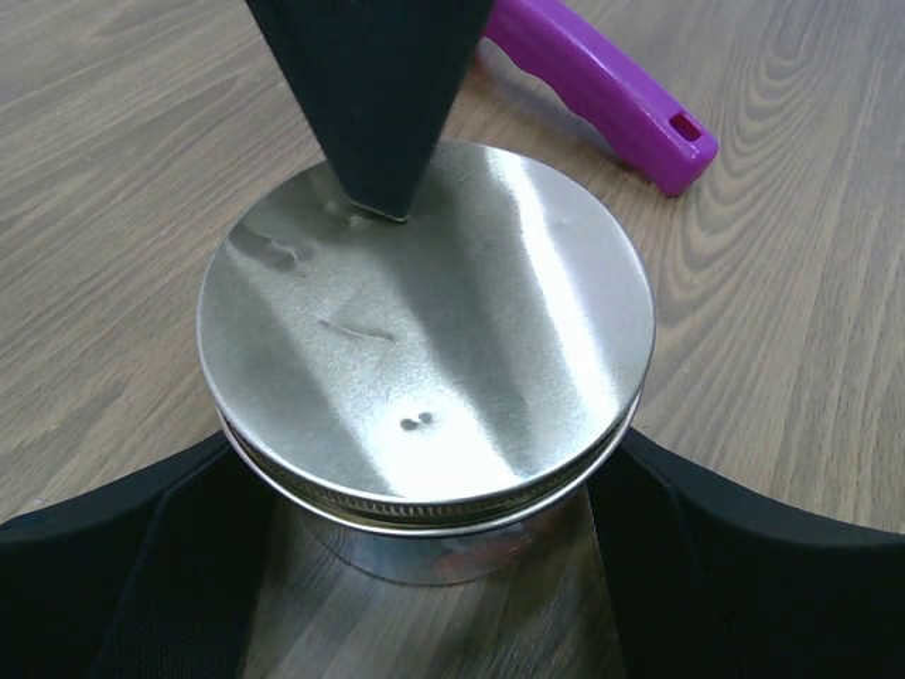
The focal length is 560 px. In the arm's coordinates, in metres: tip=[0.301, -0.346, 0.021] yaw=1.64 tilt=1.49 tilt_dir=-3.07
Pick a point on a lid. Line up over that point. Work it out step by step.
Lid: at (424, 340)
Going straight down, the gripper lands at: (432, 416)
Error right in the image ~ -0.002 m
Error up in the image ~ -0.016 m (measured in the arm's xy plane; from this camera angle, the point appears above the landing spot)
Image right, in the arm's axes = (cos(yaw), sin(yaw)) = (cos(1.64), sin(1.64)) = (-0.069, 0.998)
Image up, in the arm's axes = (-sin(yaw), cos(yaw)) = (-0.998, -0.069)
Move = error right * image right + error up * image up = -0.002 * (-0.069, 0.998) + (-0.016) * (-0.998, -0.069) = (0.016, -0.001) m
Goal = tip + move = (0.301, -0.346) + (0.016, -0.001) = (0.317, -0.347) m
Length of the move = sqrt(0.016**2 + (-0.001)**2) = 0.016 m
Lined up already (within 0.02 m)? 0.016 < 0.02, so yes
